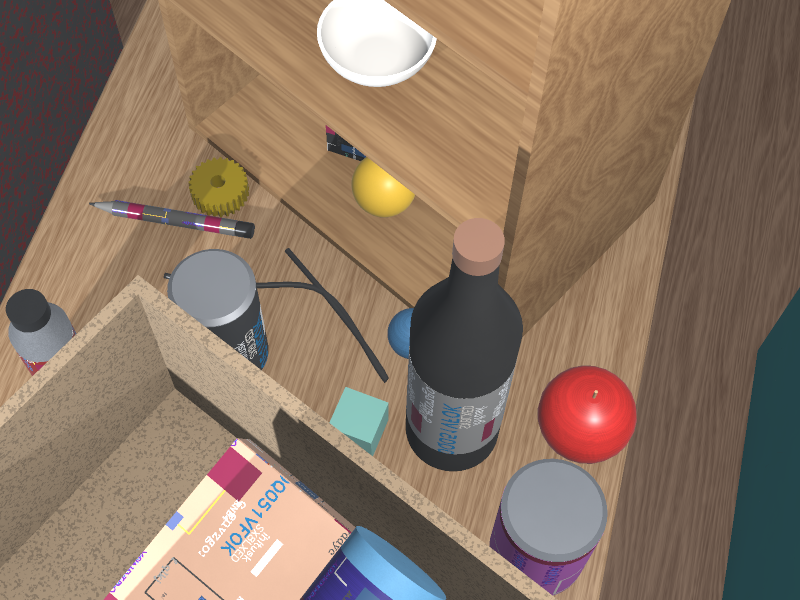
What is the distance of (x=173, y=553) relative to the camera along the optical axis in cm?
76.1

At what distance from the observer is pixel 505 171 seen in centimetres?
85.6

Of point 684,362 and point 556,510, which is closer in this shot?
point 556,510

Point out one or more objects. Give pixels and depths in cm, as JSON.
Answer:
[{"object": "can", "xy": [222, 300], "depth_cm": 88.0}, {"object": "marker", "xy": [177, 218], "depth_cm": 103.9}]

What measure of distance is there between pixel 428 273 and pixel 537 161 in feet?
1.013

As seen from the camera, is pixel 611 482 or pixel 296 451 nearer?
pixel 296 451

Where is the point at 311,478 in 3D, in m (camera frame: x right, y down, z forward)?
(-0.066, 0.133, 0.887)

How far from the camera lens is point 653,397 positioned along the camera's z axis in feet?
6.287

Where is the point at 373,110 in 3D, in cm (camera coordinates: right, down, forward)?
(-2.0, -14.0, 87.9)

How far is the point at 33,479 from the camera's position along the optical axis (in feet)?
2.835

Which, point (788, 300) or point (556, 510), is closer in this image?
point (556, 510)

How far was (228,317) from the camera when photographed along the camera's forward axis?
2.872 ft

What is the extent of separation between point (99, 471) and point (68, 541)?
0.059m

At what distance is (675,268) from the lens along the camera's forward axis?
2.026 m

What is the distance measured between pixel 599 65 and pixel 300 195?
0.414m

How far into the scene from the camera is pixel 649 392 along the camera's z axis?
1.920 m

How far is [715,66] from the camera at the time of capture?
7.307 feet

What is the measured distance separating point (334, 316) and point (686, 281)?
1.141 meters
